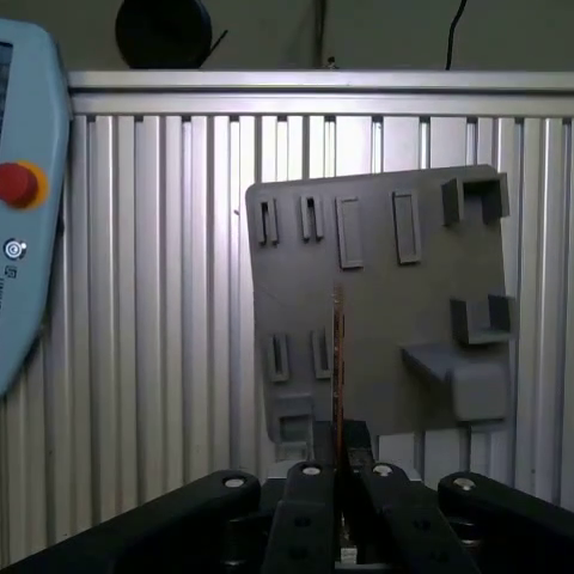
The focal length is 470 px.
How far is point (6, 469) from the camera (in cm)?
40.4
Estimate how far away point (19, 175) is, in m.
0.34
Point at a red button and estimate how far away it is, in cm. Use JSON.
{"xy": [13, 182], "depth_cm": 34.0}
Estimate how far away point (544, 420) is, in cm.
39.9
